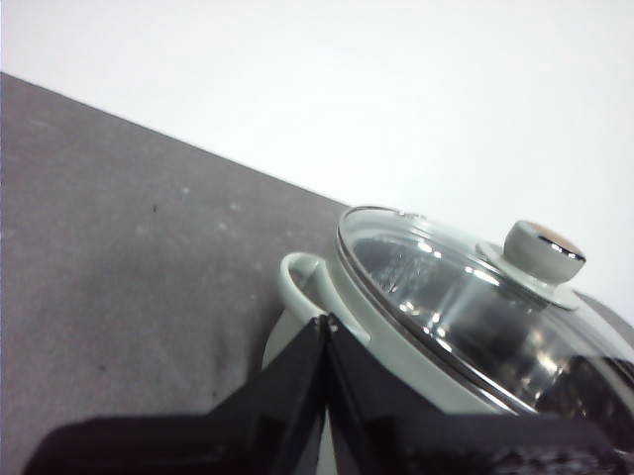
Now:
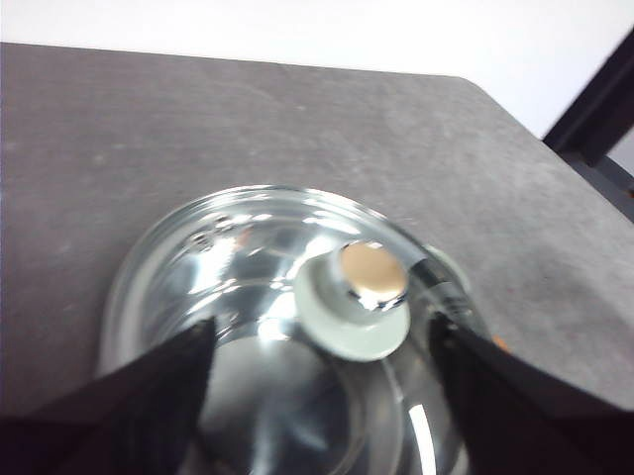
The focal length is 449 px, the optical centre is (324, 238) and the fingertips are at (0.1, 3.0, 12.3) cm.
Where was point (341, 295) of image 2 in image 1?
[534, 238]
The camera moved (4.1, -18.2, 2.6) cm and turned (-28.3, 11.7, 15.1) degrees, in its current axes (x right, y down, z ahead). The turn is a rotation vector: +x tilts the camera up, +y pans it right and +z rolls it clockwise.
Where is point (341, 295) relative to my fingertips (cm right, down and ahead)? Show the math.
Match in image 1: (534, 238)
Lens distortion: small
Corrected for the turn = (534, 238) rotated by (28.3, -11.7, -15.1) degrees = (415, -44)
Parallax in y = -44 - 295 = -339 px
Pixels from centre = -44 - 238 = -282 px
Depth = (focal length * move down - pixels from centre * move ahead) / parallax = (449 * (-18.2) - (-282) * 2.6) / (-339) = (-8171.8 - (-733.2)) / (-339) = -7438.6 / (-339) = 21.9 cm
Right of the camera = (x - centre x) * depth / focal length = (341 - 324) * 21.9 / 449 = 0.8 cm
Down from the camera = (y - centre y) * depth / focal length = (295 - 238) * 21.9 / 449 = 2.8 cm
From the fingertips = (right, down, depth) - fingertips = (0.8, 2.8, 21.9) - (0.1, 3.0, 12.3) = (0.7, -0.2, 9.6) cm
Between the fingers? no
